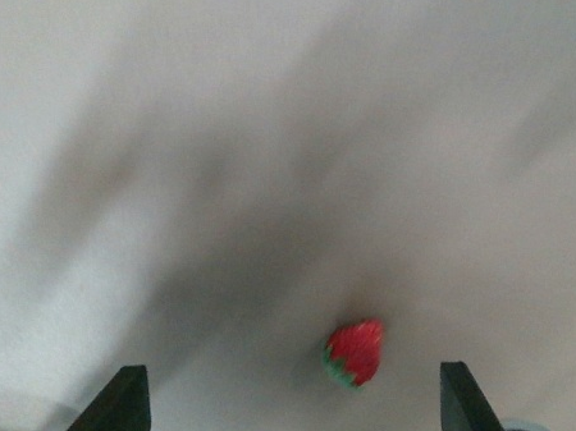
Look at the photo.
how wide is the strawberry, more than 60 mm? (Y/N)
N
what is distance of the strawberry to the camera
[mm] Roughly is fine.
approx. 244 mm
